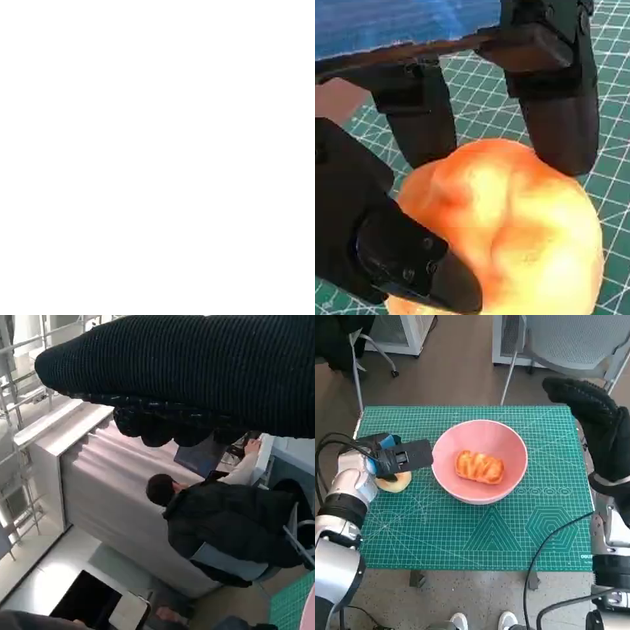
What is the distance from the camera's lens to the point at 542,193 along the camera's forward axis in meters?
0.132

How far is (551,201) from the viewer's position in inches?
5.15

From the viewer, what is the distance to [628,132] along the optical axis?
7.52 inches

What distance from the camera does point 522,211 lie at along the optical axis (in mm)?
131

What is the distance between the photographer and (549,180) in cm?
13.3

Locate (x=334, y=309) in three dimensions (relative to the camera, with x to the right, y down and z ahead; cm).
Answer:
(-5.6, 6.1, 19.3)

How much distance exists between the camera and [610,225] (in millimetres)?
171

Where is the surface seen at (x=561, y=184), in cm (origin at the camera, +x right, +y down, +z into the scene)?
(2.6, 0.8, 13.3)

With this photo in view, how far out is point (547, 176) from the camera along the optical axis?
13.3 cm

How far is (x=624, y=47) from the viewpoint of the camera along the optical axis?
0.220 meters

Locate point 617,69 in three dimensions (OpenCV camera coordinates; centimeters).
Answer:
(6.9, -4.2, 21.4)

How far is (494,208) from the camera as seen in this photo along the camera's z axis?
132 millimetres
